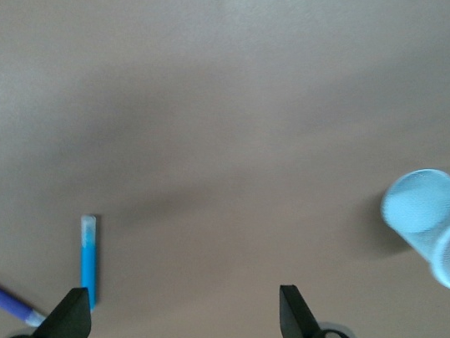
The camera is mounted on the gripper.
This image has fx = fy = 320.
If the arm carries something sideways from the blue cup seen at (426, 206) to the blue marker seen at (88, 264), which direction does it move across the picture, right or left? left
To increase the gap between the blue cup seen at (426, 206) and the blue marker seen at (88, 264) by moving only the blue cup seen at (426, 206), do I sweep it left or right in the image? right
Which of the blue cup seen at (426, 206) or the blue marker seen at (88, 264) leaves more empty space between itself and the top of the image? the blue marker
